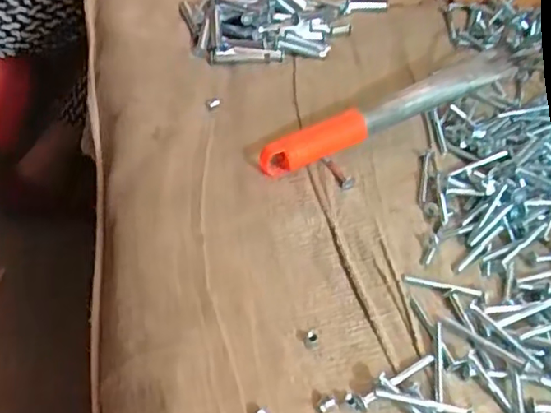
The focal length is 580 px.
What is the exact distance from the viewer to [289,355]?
36.0 cm

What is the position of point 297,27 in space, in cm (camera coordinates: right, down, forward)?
(2.1, -17.6, 57.4)

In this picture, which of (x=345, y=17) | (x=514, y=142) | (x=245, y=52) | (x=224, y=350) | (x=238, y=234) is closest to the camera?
(x=224, y=350)

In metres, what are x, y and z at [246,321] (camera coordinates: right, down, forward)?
(-0.019, 0.074, 0.375)

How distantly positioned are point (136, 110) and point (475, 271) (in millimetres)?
289

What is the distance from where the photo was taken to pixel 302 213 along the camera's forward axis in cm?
42.3

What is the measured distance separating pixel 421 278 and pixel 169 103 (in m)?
0.24

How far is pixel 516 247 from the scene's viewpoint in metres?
0.43

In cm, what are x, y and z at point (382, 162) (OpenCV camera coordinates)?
(8.8, -3.6, 47.7)

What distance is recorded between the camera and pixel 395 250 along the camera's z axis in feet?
1.35

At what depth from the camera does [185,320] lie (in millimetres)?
370

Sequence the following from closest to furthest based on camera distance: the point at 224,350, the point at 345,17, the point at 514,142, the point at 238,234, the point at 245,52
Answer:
1. the point at 224,350
2. the point at 238,234
3. the point at 514,142
4. the point at 245,52
5. the point at 345,17

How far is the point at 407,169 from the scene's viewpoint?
471 millimetres

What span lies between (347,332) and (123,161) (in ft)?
0.73

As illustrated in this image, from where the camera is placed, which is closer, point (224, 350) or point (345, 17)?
point (224, 350)

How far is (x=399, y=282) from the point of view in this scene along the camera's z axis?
1.296 feet

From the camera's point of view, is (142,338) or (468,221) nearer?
(142,338)

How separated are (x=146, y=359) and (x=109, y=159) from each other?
189 mm

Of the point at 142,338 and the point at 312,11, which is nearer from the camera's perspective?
the point at 142,338

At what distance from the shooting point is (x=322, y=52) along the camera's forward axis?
57.2 cm

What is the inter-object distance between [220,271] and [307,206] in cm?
8.2

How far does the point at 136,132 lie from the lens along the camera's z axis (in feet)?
1.54

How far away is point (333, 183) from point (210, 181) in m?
0.09
